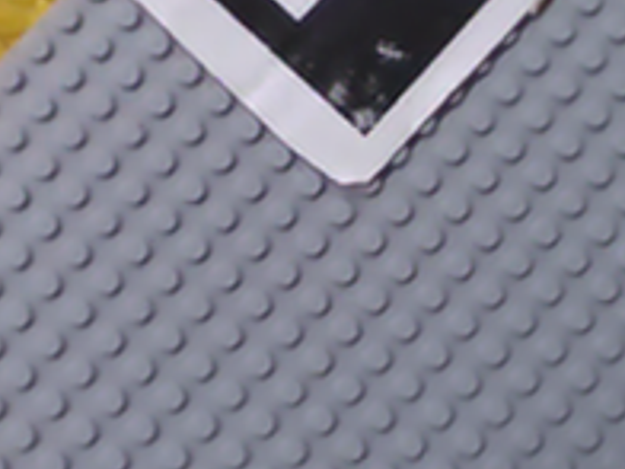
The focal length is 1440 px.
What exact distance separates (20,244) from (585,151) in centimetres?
11.1

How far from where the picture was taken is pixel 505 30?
0.28 meters

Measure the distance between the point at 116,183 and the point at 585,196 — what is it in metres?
0.09

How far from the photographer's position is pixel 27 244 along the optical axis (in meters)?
0.28

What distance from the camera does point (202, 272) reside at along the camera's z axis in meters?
0.28

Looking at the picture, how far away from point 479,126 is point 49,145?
84mm

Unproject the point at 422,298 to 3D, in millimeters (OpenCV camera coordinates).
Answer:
(21, 12, 279)

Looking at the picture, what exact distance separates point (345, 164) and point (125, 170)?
1.69 inches

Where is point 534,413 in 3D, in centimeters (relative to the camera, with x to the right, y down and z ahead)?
(4.3, 3.5, 27.9)

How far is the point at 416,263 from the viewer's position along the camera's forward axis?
0.919 feet

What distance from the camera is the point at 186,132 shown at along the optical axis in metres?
0.28

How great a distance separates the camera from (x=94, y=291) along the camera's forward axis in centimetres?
27.9

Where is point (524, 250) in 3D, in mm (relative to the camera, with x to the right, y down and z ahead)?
(42, 3, 281)

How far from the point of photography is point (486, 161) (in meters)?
0.28

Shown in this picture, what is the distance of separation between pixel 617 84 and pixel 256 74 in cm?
7.1

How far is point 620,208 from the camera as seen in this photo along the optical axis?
0.925 ft

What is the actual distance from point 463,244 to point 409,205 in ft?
0.04

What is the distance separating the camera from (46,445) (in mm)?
276
